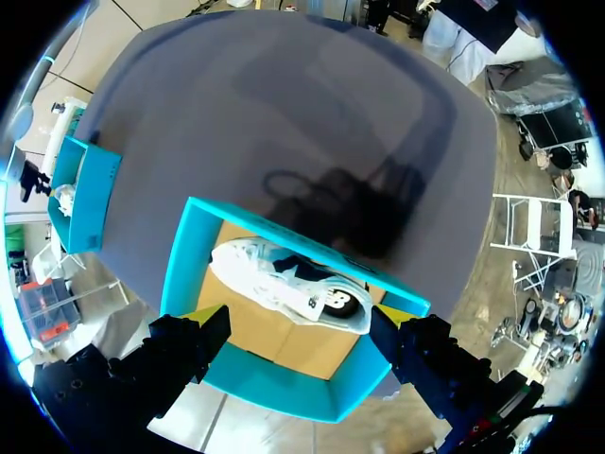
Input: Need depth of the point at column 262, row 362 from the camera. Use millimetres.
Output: about 370 mm
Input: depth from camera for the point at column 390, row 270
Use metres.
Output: about 0.374 m
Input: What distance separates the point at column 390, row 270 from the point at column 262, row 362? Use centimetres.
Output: about 34.3 cm
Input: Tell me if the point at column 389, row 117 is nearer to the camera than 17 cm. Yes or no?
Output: no
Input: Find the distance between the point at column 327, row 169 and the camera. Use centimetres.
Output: about 36.6 cm
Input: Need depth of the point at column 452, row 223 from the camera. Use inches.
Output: about 14.4 in
